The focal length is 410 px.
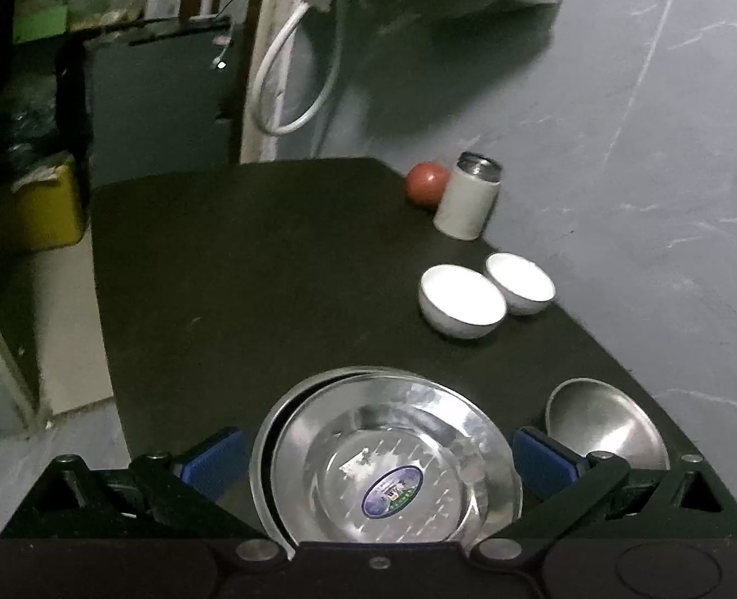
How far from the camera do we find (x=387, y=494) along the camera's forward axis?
24.6 centimetres

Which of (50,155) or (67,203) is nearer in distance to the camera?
(50,155)

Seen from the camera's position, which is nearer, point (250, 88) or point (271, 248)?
point (271, 248)

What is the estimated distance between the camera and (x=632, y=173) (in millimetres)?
369

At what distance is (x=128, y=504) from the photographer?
82 millimetres

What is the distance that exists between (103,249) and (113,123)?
0.76m

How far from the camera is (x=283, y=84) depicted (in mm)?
759

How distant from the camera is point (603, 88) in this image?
1.204 ft

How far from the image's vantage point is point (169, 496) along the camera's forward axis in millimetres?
74

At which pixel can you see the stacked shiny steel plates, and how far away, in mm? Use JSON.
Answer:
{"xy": [386, 448], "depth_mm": 270}

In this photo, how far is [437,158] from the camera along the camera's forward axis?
0.60 metres

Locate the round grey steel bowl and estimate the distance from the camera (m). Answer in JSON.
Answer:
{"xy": [605, 432], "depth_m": 0.304}

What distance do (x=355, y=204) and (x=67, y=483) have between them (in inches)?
20.10

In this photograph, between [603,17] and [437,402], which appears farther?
[603,17]

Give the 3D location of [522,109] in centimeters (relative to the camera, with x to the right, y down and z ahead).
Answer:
(19.3, -24.6, 46.3)

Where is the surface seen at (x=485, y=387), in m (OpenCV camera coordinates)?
(0.103, 0.076, 0.349)

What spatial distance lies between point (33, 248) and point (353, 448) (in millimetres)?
1769

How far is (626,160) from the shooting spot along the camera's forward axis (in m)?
0.37

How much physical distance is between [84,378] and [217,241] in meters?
0.96
